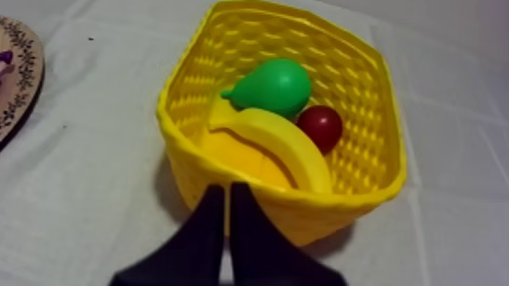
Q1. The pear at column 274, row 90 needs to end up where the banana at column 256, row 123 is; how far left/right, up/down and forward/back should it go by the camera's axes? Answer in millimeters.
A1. left 17 mm / down 32 mm / back 6 mm

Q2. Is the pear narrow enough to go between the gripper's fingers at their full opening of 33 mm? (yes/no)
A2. no

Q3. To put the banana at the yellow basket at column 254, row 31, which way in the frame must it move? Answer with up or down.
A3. up

